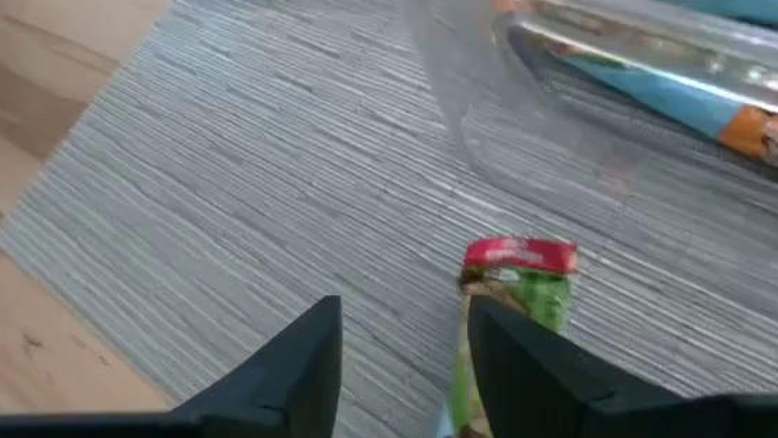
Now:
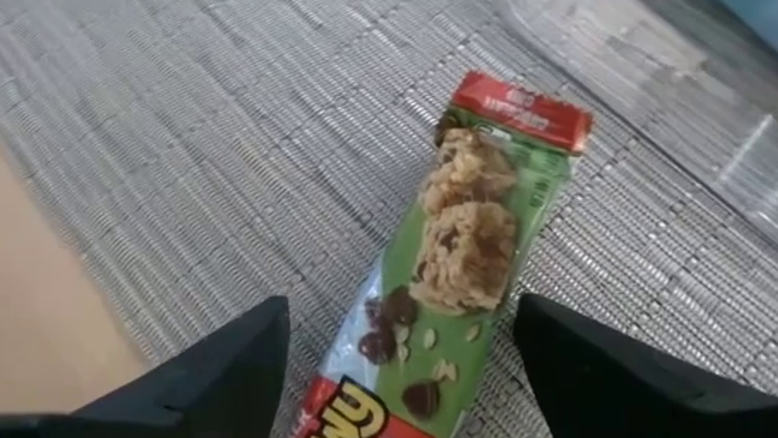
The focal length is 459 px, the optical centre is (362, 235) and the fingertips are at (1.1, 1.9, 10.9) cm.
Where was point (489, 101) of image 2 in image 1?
[491, 253]
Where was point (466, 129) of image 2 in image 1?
[479, 282]
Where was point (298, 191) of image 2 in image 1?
[362, 354]
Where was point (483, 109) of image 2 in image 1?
[489, 261]
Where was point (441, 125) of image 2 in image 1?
[460, 280]
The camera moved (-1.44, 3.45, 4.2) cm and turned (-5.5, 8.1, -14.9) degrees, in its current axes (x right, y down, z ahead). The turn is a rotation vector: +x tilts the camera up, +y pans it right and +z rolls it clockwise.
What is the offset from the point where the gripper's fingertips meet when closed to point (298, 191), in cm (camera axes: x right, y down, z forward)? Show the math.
Match in image 1: (362, 354)
Lens distortion: small
With the camera's turn undone = (362, 354) rotated by (5.5, -8.1, 14.9) degrees = (273, 297)
Parallax in y = 297 - 191 = 106 px
Pixels from centre = 297 - 235 = 62 px
Depth = (focal length * move down - pixels from centre * move ahead) / parallax = (459 * 3.45 - 62 * 4.2) / 106 = (1583.55 - 260.4) / 106 = 1323.15 / 106 = 12.5 cm
Right of the camera = (x - centre x) * depth / focal length = (298 - 362) * 12.5 / 459 = -1.7 cm
Down from the camera = (y - centre y) * depth / focal length = (191 - 235) * 12.5 / 459 = -1.2 cm
From the fingertips = (right, down, depth) - fingertips = (-1.7, -1.2, 12.5) - (1.1, 1.9, 10.9) = (-2.8, -3.1, 1.6) cm
If I closed now, would that point be between the fingertips? no
